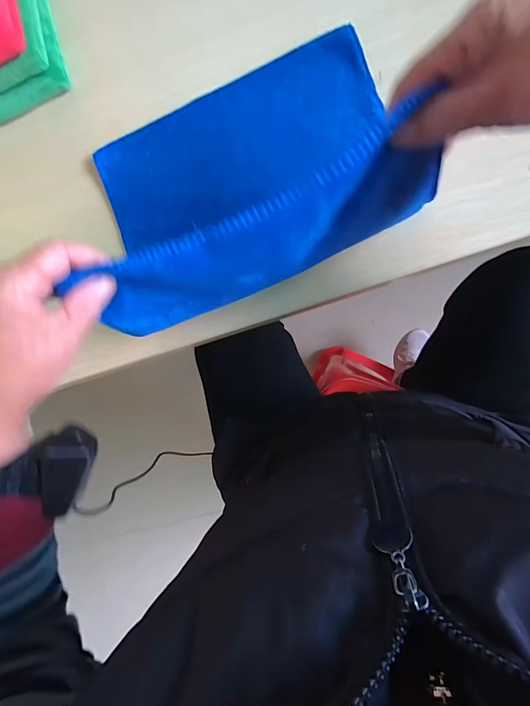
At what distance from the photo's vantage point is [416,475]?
0.18 metres

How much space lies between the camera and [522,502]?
14.7 centimetres

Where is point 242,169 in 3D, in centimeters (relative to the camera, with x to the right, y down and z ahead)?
(-2.2, -18.4, 36.6)

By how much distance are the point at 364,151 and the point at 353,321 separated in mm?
944

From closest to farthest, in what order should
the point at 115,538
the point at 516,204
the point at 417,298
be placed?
1. the point at 516,204
2. the point at 115,538
3. the point at 417,298

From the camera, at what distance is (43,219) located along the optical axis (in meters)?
0.56

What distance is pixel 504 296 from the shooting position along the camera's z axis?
0.49 metres

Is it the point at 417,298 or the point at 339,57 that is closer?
the point at 339,57

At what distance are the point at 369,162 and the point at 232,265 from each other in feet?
0.34

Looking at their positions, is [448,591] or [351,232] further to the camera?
[351,232]

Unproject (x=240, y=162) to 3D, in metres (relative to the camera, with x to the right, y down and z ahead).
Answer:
(-0.025, -0.192, 0.365)

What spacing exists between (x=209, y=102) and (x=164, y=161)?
0.07 m

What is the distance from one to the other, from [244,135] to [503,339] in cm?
41.8

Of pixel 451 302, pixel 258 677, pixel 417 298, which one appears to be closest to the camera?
pixel 258 677

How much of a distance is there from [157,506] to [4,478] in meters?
0.31

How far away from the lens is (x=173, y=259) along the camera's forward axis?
0.23 metres

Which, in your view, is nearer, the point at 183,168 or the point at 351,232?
the point at 351,232

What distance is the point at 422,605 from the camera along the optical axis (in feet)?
0.40

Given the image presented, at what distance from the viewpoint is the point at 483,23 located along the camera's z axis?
166 millimetres

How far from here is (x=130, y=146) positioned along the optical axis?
38.5 cm

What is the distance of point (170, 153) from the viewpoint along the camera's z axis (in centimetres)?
37.7

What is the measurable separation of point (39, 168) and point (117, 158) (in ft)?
0.76

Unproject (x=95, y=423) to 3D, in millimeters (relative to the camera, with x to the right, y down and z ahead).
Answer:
(-286, 119, 609)
